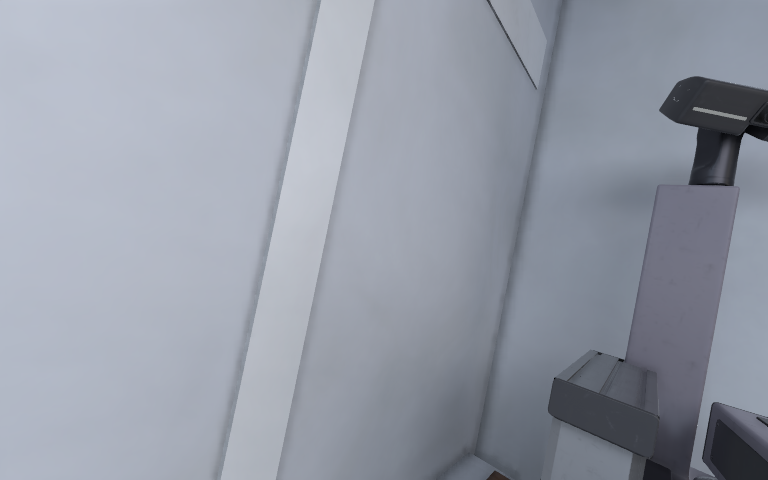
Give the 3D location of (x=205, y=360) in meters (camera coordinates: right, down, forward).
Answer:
(-0.192, 0.130, 0.354)

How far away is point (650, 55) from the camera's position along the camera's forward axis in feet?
2.920

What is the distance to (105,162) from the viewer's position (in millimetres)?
270

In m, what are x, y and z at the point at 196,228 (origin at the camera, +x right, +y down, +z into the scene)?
(-0.187, -0.012, 0.329)

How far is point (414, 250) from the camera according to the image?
624mm

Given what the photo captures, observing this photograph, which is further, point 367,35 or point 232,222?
point 367,35

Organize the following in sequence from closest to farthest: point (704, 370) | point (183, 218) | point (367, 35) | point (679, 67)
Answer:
point (183, 218)
point (367, 35)
point (704, 370)
point (679, 67)

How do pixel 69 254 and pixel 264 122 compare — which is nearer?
pixel 69 254

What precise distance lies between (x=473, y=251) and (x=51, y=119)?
753 millimetres

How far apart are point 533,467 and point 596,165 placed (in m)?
0.869

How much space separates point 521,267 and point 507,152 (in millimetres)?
359

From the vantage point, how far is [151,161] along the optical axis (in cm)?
29.3

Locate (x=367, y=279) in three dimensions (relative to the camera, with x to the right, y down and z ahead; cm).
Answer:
(-2.7, 6.4, 53.4)

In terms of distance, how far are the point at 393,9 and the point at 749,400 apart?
103.9cm

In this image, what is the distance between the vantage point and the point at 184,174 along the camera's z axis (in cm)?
31.4

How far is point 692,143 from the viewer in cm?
81.0

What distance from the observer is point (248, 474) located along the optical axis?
0.406 m

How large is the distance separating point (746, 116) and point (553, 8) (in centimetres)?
69.7

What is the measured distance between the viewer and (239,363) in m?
0.385

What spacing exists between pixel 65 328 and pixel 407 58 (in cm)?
54.0

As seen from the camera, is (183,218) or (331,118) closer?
(183,218)

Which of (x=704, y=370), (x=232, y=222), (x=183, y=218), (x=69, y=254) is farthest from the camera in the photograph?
(x=704, y=370)

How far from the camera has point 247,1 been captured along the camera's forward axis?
335 mm
